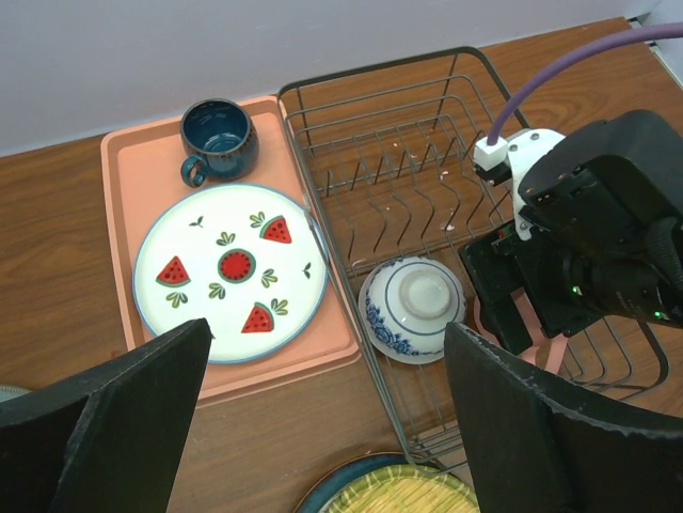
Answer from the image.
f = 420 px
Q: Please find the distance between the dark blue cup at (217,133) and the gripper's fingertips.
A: Distance is 0.421 metres.
